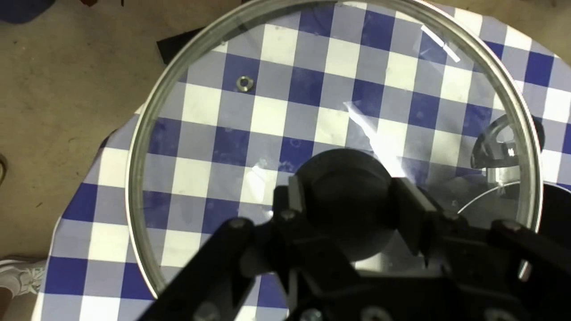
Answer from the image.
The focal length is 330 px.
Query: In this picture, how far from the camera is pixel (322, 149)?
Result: approximately 0.411 metres
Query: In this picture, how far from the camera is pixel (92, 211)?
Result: approximately 0.380 metres
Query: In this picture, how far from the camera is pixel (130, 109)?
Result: approximately 1.050 metres
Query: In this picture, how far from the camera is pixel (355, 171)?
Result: approximately 0.154 metres
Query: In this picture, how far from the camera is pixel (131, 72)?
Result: approximately 1.040 metres
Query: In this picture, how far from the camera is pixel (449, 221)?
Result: approximately 0.123 metres
